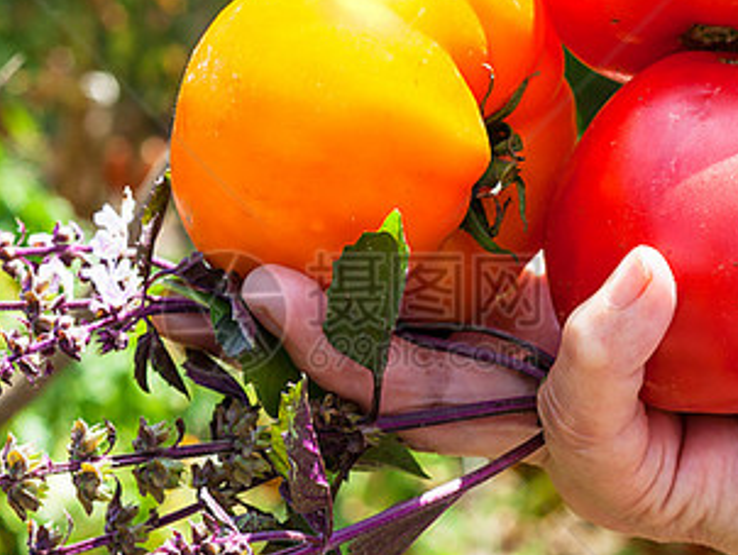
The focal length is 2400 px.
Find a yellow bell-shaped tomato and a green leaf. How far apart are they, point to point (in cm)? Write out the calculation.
Yellow bell-shaped tomato: at (377, 108), depth ≈ 49.8 cm
Green leaf: at (367, 299), depth ≈ 48.7 cm
Difference across the image ≈ 4.0 cm
Depth difference = 49.8 - 48.7 = 1.1 cm
Distance = √(difference across the image² + depth difference²) = √(4.0² + 1.1²) = 4.1 cm
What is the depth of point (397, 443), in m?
0.53
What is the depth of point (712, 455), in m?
0.55
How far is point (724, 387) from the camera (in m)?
0.53
